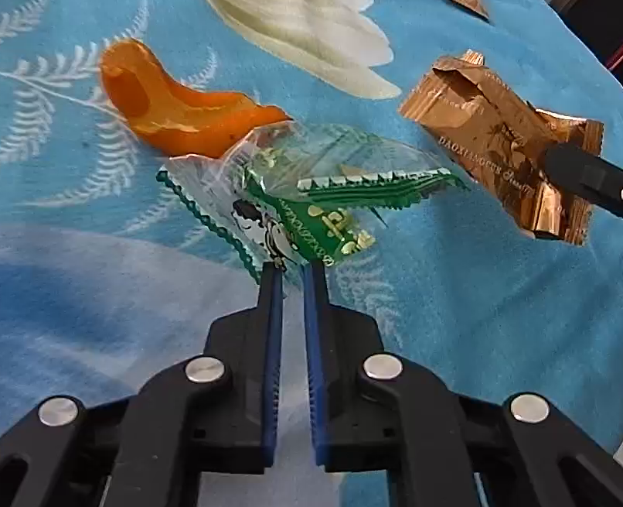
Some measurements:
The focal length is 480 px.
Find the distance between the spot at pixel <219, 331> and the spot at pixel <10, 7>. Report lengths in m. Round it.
0.16m

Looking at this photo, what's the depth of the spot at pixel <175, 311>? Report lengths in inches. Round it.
5in

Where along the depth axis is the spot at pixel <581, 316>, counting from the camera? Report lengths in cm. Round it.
21cm

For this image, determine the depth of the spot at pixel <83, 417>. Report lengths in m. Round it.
0.07m

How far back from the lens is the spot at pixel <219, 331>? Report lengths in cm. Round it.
10cm

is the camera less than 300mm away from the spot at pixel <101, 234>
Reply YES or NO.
YES

